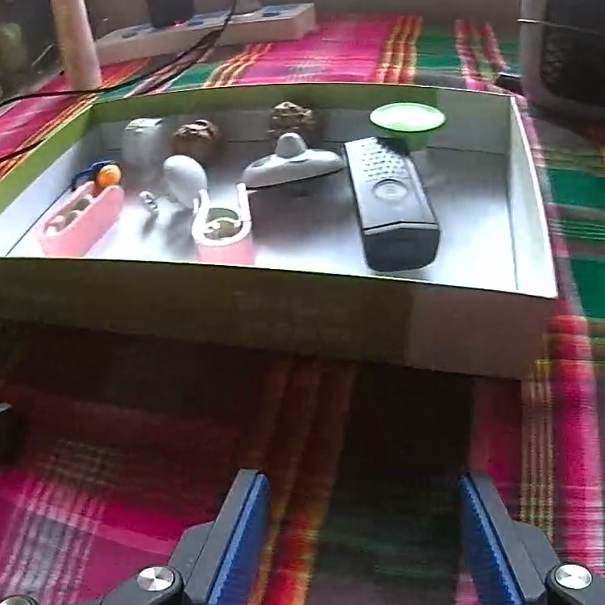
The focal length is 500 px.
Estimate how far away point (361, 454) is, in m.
0.135
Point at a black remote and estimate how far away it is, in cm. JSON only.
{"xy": [395, 216], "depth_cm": 16.4}
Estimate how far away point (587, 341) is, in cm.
15.7
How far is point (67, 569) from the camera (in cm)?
11.3
